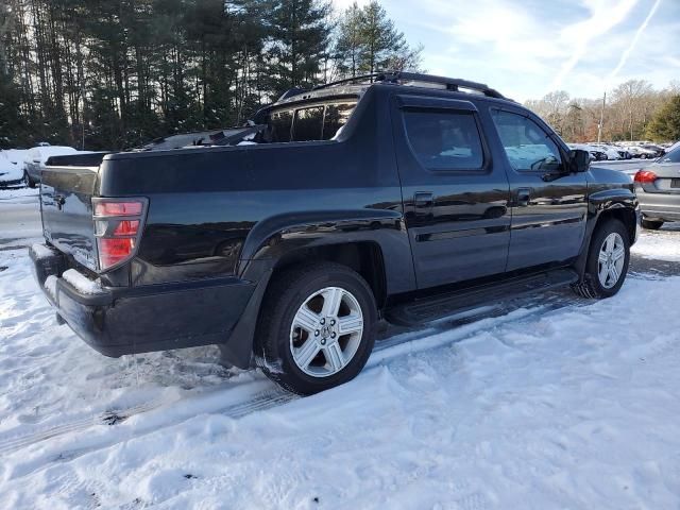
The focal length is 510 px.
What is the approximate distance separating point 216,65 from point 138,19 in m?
5.15

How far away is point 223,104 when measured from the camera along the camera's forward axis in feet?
109

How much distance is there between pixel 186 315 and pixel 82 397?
98cm

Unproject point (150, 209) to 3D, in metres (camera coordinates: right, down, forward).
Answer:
(-0.90, -0.22, 2.45)

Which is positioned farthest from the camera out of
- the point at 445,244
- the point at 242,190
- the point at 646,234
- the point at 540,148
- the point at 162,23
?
the point at 162,23

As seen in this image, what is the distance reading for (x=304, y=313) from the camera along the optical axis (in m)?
3.00

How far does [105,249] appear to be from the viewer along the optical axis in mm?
2471

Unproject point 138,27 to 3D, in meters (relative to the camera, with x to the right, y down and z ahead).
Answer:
(-11.78, -13.33, 30.03)

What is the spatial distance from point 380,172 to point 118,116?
105 feet

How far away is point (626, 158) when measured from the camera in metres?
44.8

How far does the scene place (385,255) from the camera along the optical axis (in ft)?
10.6

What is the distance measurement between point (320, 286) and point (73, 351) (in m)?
1.92

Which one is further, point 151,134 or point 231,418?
point 151,134

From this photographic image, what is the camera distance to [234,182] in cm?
263

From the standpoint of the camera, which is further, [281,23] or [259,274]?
[281,23]

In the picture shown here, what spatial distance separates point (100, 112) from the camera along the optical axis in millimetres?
30188

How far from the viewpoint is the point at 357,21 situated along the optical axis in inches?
1526

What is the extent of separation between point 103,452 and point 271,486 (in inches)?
34.3

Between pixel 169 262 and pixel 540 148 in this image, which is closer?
pixel 169 262

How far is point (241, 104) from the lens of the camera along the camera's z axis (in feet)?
113

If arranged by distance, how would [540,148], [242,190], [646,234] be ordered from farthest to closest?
[646,234]
[540,148]
[242,190]

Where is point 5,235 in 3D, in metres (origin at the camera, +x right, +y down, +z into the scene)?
(-5.72, -0.34, 8.78)

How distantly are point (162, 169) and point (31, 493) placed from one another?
152 centimetres
